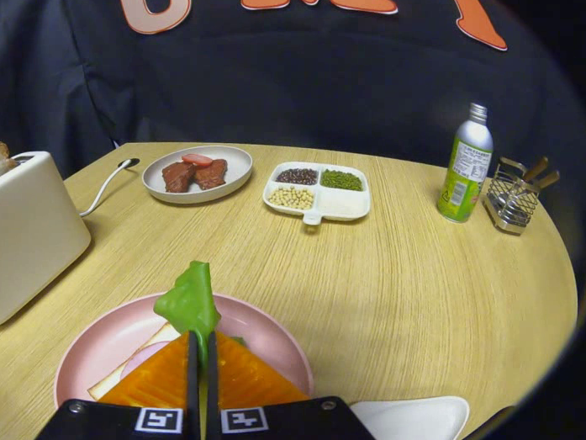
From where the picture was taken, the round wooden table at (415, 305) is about ten inches away.
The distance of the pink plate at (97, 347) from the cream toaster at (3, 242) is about seven inches.
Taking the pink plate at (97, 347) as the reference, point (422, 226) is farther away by eight inches.
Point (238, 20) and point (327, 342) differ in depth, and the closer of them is point (327, 342).
